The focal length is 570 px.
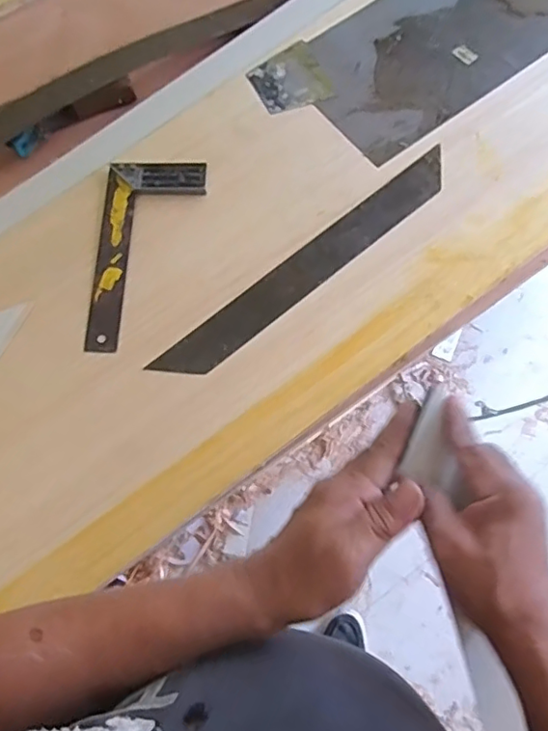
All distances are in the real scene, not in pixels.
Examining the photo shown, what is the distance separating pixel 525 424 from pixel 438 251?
0.88 m

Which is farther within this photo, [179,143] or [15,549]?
[179,143]

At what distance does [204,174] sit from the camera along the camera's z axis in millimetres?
730

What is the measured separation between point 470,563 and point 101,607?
0.22 meters

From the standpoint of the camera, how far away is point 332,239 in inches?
27.57

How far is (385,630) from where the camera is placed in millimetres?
1301

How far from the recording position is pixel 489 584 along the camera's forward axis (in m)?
0.33

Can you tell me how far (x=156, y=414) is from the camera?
63.5cm

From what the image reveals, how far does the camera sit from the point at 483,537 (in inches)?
13.55

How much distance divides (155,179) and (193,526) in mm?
429

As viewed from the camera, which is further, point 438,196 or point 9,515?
point 438,196

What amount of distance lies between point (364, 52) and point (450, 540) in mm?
700

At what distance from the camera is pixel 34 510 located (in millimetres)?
604

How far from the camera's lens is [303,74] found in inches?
30.95

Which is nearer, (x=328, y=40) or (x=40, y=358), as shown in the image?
(x=40, y=358)

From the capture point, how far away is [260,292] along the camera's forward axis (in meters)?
0.68

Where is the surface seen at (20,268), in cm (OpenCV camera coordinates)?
(-30.8, -11.8, 69.8)

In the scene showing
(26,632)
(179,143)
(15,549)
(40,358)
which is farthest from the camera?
(179,143)

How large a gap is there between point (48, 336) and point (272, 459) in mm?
297

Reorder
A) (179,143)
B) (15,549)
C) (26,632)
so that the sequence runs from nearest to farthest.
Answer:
(26,632) < (15,549) < (179,143)

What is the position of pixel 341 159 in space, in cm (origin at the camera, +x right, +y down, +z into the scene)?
(8.6, -26.4, 73.7)

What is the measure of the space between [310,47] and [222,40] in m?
0.12

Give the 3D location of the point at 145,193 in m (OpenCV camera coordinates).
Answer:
(-0.162, -0.217, 0.723)
